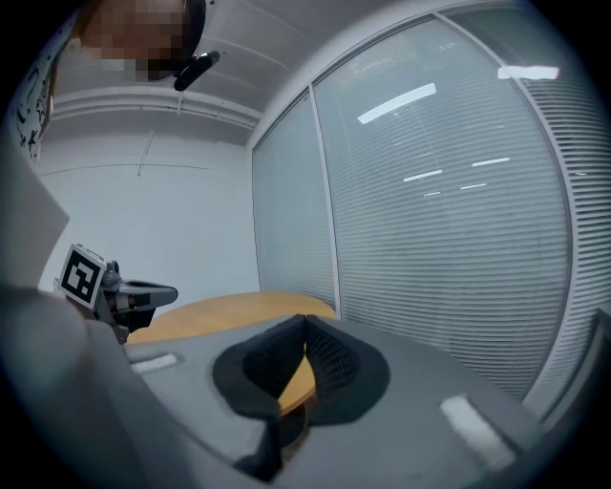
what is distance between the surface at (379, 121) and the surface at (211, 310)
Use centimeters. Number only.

136

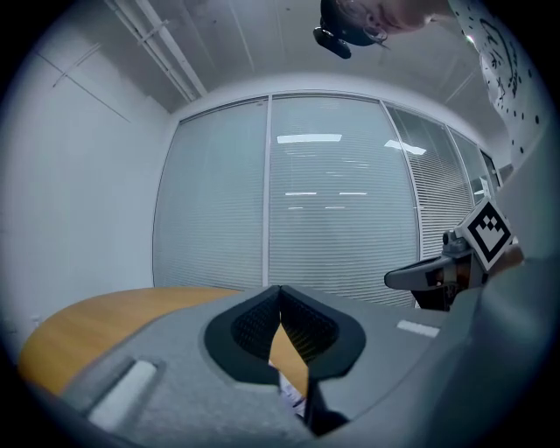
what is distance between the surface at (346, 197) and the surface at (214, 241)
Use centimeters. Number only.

93

